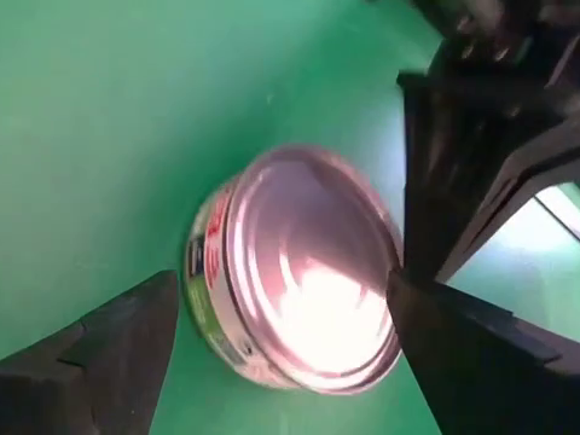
Depth aside, aligning with the silver-lidded tuna can near (296, 243) needs a move of 0.4cm to the right and 0.1cm up.
The distance between the lens and the silver-lidded tuna can near (296, 243) is 13.2cm.
